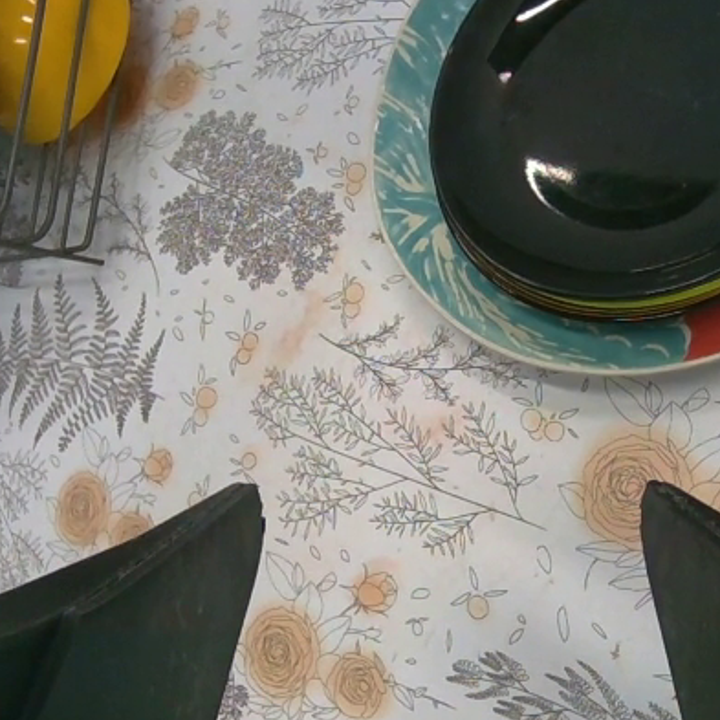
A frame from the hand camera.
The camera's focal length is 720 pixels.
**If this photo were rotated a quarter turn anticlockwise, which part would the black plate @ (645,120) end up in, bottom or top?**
top

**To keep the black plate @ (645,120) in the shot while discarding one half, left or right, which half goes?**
left

